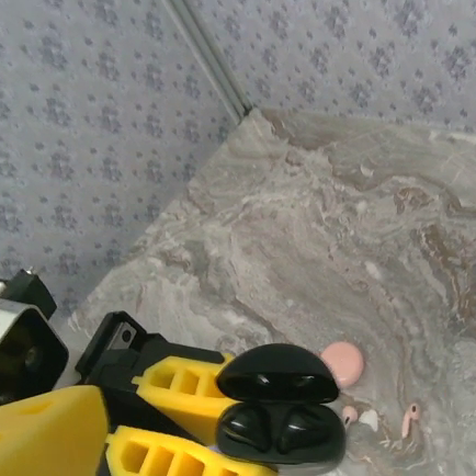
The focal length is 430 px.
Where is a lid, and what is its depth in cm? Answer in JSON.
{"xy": [274, 371], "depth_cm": 15.3}
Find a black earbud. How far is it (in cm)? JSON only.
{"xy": [304, 430], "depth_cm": 14.8}
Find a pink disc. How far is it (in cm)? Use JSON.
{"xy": [340, 357], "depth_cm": 46.3}
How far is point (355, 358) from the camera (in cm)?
45.7
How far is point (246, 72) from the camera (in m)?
0.85
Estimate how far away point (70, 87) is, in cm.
68.7
